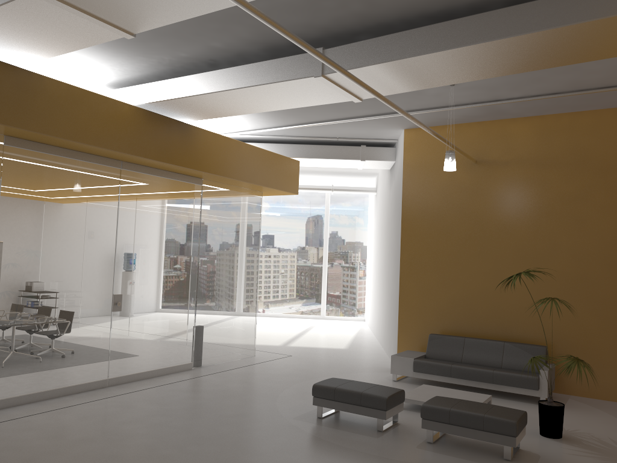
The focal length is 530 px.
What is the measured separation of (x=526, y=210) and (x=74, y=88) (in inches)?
278

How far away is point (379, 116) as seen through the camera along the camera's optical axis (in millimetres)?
9219

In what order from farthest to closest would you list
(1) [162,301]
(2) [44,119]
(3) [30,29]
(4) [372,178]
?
(4) [372,178] > (1) [162,301] > (2) [44,119] > (3) [30,29]

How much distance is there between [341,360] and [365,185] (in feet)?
26.8

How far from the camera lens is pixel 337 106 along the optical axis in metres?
8.85

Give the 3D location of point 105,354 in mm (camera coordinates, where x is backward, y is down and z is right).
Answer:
(-7669, 1768, -2910)

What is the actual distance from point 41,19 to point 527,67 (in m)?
4.90

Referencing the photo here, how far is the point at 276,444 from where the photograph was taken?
5585 millimetres

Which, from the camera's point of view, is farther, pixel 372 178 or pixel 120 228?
pixel 372 178

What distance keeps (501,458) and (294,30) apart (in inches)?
199

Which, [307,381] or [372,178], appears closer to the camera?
[307,381]

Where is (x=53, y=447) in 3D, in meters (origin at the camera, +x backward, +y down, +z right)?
(-5.24, 2.11, -2.49)

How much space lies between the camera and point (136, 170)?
8103 mm

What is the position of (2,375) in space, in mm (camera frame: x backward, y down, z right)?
(-6427, 1736, -3685)

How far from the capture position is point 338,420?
651 centimetres

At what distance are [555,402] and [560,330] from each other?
243 cm

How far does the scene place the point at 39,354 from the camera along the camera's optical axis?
6.82 m

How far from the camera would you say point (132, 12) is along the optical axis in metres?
4.85

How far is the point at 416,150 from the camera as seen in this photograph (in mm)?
9997

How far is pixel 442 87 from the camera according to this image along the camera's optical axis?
7.69 meters

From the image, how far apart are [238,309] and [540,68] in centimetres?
670

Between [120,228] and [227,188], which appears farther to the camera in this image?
[227,188]

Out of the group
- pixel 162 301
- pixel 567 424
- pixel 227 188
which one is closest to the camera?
pixel 567 424
